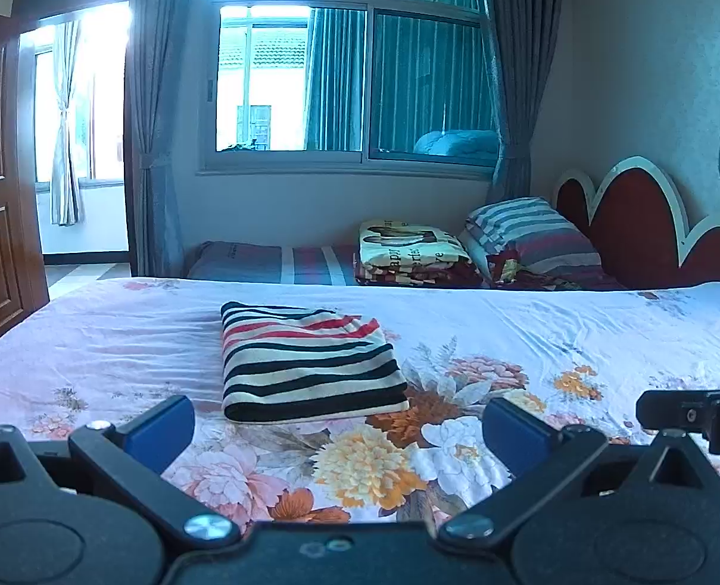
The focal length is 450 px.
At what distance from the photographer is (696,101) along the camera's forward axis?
1.339 m

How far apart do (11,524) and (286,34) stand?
2623 millimetres

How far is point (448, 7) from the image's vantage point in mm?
2079

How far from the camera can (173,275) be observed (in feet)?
6.880

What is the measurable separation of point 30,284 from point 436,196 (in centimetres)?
241.5

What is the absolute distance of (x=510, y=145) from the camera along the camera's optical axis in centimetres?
227.5

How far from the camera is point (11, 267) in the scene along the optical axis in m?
1.914

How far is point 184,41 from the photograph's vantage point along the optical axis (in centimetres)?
184.3

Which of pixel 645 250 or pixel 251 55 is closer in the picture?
pixel 645 250

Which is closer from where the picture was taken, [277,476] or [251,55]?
[277,476]

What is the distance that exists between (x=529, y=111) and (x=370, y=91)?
0.895m

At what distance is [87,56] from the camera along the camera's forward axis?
9.821 feet

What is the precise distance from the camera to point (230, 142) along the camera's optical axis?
229.2 cm

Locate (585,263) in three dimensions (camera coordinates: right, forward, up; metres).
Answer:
(0.992, 1.777, 0.129)

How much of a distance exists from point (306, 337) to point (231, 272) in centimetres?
137.0

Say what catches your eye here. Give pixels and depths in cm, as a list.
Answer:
- red headboard (644, 224): 170.6 cm
- floral bedsheet (561, 334): 77.5 cm
- folded blanket (412, 251): 180.7 cm
- folded striped garment (308, 364): 53.9 cm
- striped pillow (531, 236): 185.1 cm

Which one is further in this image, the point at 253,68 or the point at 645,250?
the point at 253,68

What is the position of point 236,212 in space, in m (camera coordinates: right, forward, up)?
(-0.637, 2.222, 0.416)
